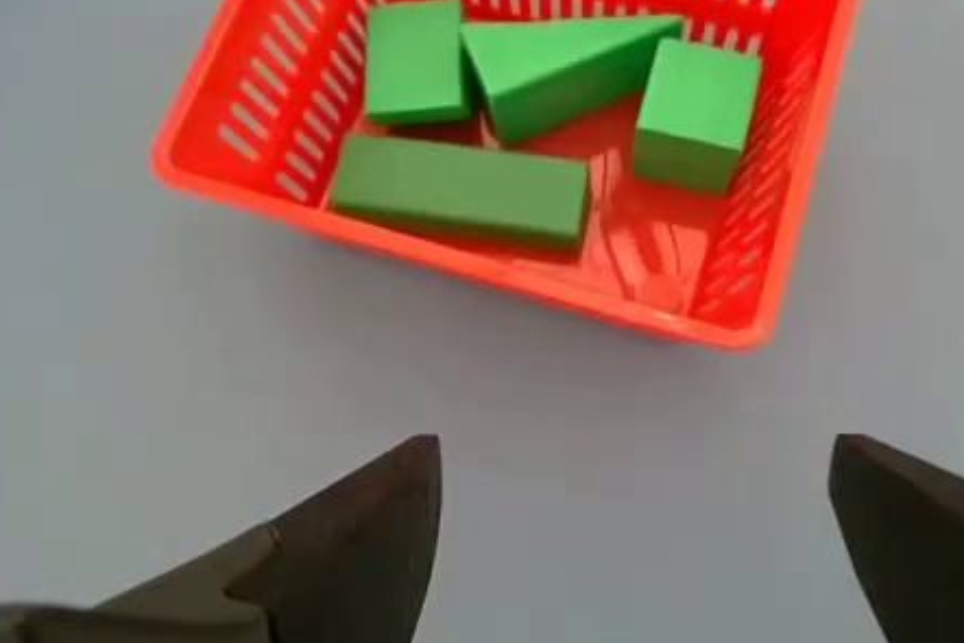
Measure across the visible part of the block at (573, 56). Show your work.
Real size ~ 2.7 cm
Edge pixels: (572, 21), (576, 117)
Apparent size = sqrt((576 - 572)**2 + (117 - 21)**2) = 96 px
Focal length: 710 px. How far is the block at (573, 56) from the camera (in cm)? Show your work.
Depth = focal length * real size / apparent size = 710 * 2.7 / 96 = 20.0 cm
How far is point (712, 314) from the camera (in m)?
0.19
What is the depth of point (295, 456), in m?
0.21
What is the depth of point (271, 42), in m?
0.19
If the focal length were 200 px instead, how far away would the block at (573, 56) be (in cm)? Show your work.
Depth = focal length * real size / apparent size = 200 * 2.7 / 96 = 5.6 cm
